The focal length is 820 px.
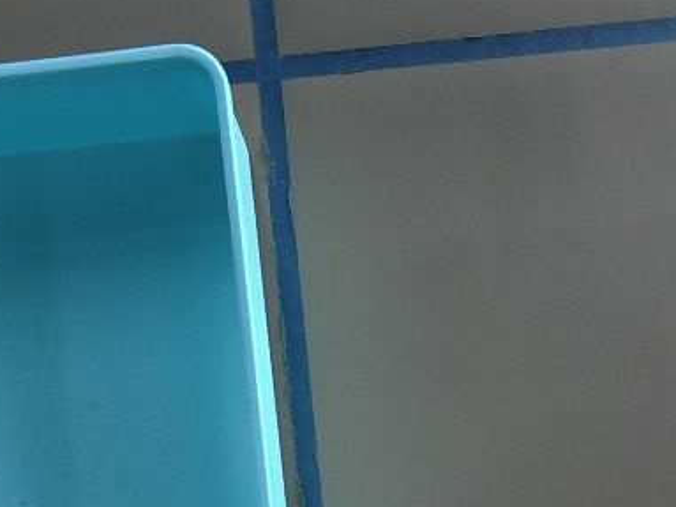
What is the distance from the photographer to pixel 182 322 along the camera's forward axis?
358 mm

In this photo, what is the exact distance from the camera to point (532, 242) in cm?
35.5

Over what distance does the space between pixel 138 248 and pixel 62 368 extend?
6.2 cm

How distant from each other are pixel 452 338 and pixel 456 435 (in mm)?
43

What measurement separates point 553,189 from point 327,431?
0.14 meters

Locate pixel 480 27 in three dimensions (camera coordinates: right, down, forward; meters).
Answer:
(0.062, -0.097, 0.355)

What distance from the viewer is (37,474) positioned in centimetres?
35.9

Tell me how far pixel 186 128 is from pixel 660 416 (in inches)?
9.48

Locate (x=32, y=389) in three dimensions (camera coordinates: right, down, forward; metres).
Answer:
(-0.133, 0.060, 0.359)

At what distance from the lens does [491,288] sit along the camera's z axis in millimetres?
356

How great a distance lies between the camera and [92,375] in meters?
0.36

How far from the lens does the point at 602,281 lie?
0.35m

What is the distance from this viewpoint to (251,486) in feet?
1.17

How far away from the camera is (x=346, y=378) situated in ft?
1.17

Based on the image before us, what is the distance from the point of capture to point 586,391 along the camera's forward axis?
35.4cm

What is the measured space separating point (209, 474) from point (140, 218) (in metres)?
0.12

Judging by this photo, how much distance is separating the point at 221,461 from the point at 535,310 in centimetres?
15.4

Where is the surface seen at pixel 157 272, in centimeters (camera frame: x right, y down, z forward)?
(-7.8, 0.9, 35.8)
